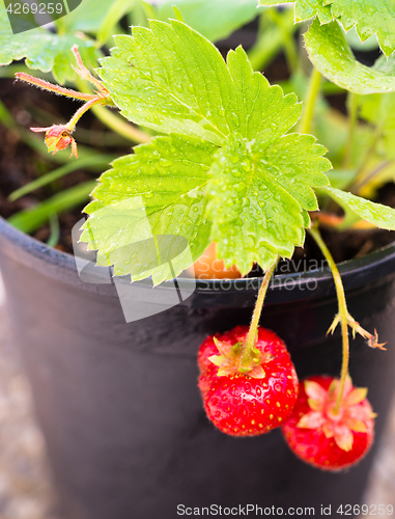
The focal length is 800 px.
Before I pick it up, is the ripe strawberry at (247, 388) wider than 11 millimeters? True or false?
True.
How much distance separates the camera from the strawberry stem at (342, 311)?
236 millimeters.
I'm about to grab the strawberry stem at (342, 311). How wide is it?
2 millimeters.
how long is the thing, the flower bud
13 millimeters.
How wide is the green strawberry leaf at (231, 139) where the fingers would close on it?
77 millimeters.
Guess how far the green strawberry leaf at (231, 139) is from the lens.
223 millimeters.
